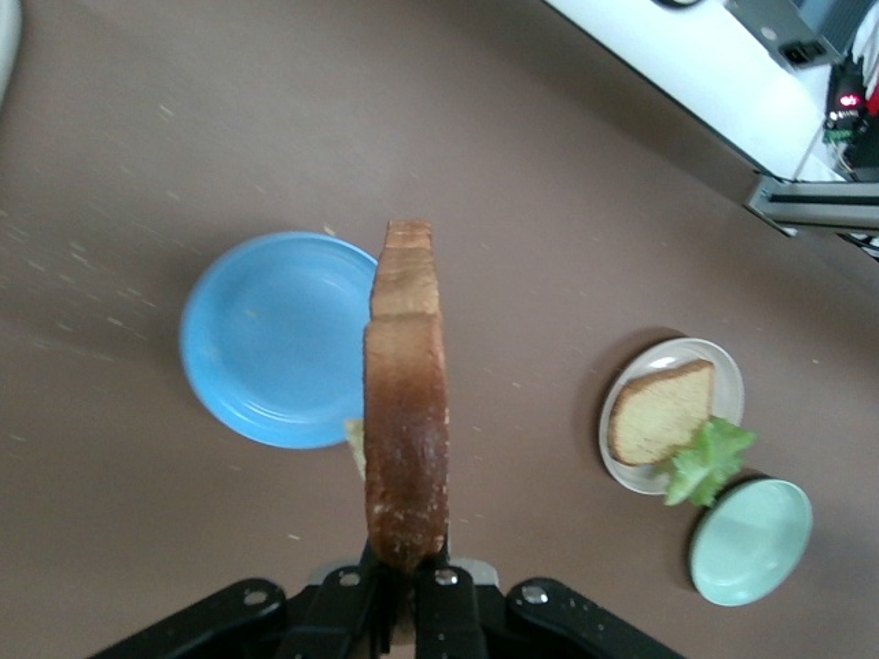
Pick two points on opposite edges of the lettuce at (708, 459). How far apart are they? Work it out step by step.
Physical span ≈ 12.4 cm
Edge pixels: (673, 504), (735, 426)
Apparent span = √((735 - 673)² + (504 - 426)²) = 100 px
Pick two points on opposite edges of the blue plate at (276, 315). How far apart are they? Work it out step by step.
Physical span ≈ 19.3 cm
Edge pixels: (265, 442), (284, 233)
Apparent span = √((284 - 265)² + (442 - 233)²) = 210 px
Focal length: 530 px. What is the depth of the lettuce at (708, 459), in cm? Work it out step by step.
Depth = focal length · physical span / apparent span = 530 · 12.4 / 100 = 65.7 cm
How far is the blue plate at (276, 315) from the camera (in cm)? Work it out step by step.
Depth = focal length · physical span / apparent span = 530 · 19.3 / 210 = 48.7 cm
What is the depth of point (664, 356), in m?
0.616
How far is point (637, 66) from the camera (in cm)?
52.2
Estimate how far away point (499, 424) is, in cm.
58.6
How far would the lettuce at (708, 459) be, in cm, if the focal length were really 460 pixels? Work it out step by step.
Depth = focal length · physical span / apparent span = 460 · 12.4 / 100 = 57.0 cm
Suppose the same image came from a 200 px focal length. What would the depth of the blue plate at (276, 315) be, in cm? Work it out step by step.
Depth = focal length · physical span / apparent span = 200 · 19.3 / 210 = 18.4 cm
